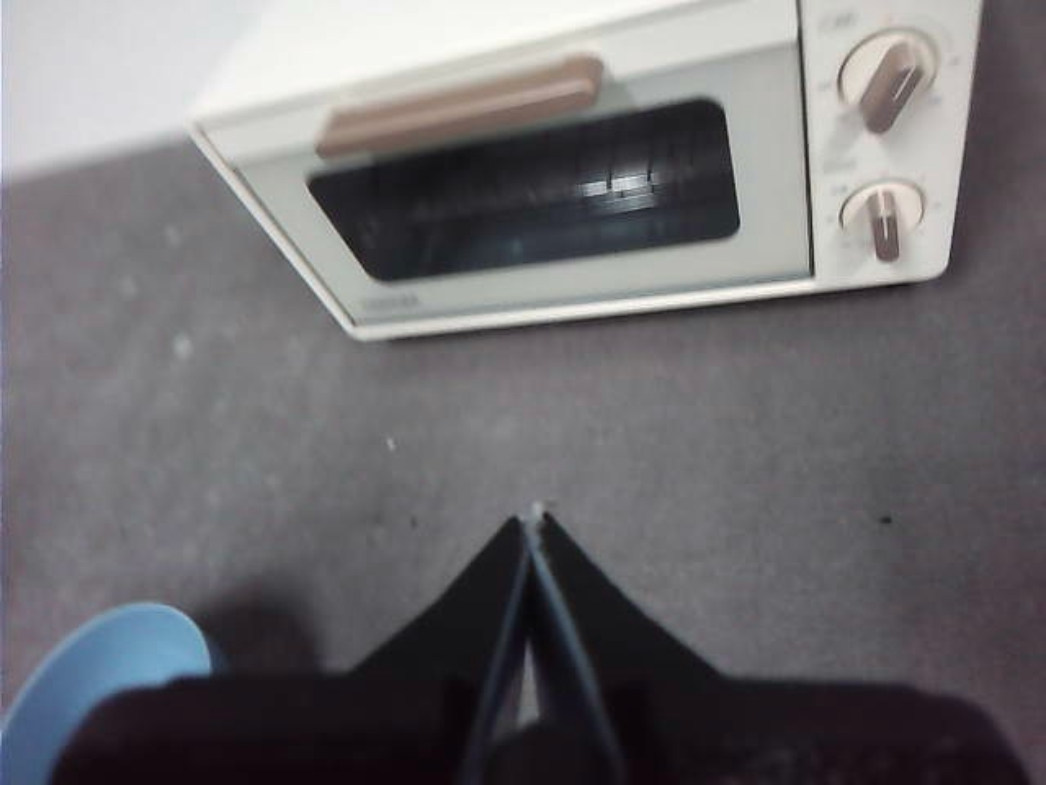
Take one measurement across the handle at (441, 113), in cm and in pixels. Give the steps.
True size ≈ 13.0 cm
Edges: (317, 142), (601, 78)
Size in the image = √((601 - 317)² + (142 - 78)²) = 291 px
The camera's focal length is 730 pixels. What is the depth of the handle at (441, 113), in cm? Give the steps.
Depth = focal length × true size / size in the image = 730 × 13.0 / 291 = 32.6 cm
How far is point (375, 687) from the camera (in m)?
0.057
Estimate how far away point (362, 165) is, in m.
0.376
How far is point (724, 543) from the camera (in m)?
0.364
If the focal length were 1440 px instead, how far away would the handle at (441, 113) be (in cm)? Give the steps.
Depth = focal length × true size / size in the image = 1440 × 13.0 / 291 = 64.3 cm
